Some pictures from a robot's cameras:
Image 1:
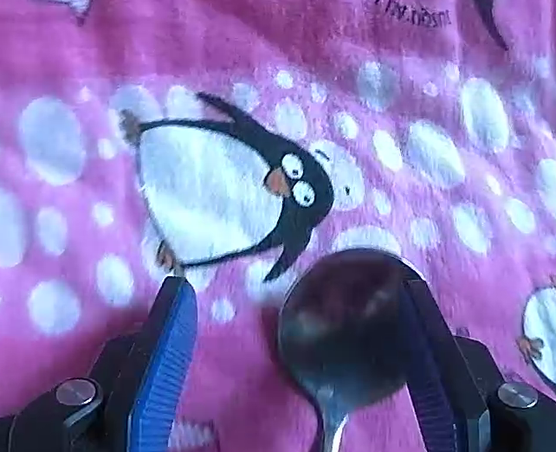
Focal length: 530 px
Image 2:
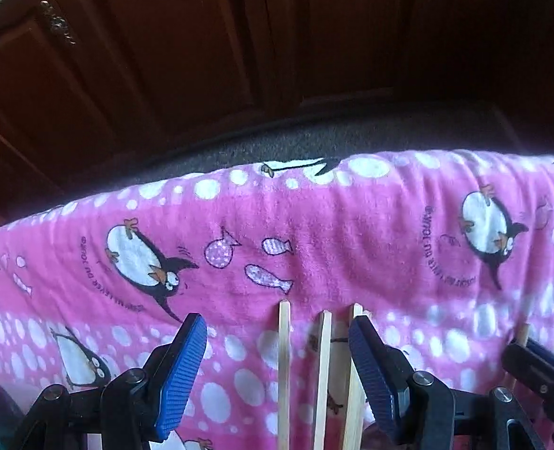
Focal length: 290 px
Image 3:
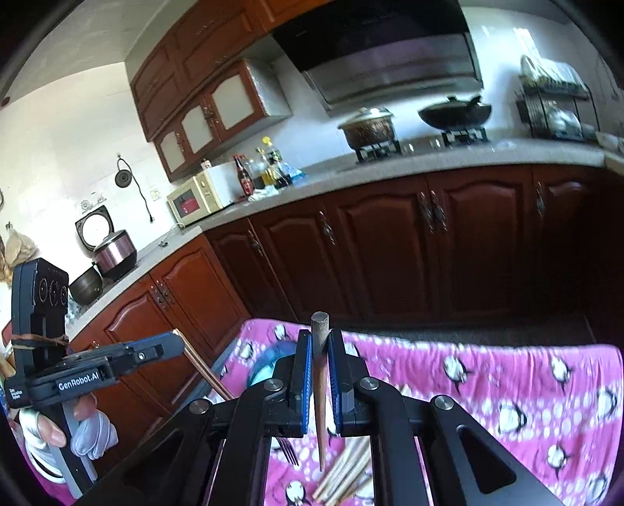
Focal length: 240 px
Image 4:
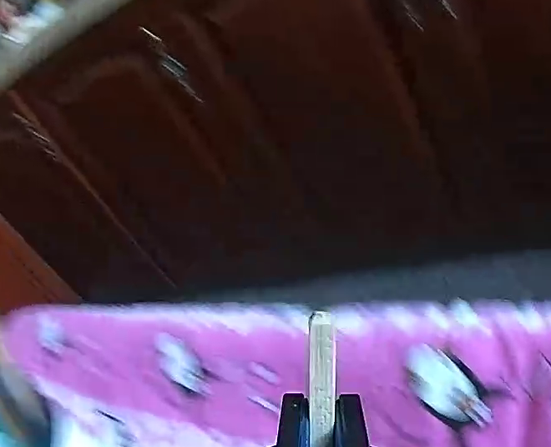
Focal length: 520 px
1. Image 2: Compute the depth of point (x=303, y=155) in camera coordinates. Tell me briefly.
About 860 mm.
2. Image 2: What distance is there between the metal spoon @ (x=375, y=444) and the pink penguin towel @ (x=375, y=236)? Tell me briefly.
Roughly 118 mm.
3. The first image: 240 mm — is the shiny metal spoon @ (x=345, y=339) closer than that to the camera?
Yes.
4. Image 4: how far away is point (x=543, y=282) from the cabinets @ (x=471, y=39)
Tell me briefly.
They're about 495 mm apart.
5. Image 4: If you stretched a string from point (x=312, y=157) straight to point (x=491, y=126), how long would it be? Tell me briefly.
I get 320 mm.
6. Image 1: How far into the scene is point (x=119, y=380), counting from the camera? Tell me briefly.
The camera is 87 mm from point (x=119, y=380).
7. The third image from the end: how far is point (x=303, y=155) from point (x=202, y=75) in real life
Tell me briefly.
378 mm
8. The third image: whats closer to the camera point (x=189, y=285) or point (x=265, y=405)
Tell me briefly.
That's point (x=265, y=405).
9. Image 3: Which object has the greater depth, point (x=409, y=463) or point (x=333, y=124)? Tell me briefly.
Point (x=333, y=124) is the more distant one.
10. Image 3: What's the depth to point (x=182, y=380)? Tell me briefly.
1114 mm.
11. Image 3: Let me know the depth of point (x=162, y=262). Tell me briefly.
Somewhere near 1067 mm.
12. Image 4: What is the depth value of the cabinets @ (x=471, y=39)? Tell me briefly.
683 mm from the camera.
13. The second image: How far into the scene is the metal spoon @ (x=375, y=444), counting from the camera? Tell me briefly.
The camera is 123 mm from the metal spoon @ (x=375, y=444).
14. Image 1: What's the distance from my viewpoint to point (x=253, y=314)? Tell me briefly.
Somewhere near 136 mm.
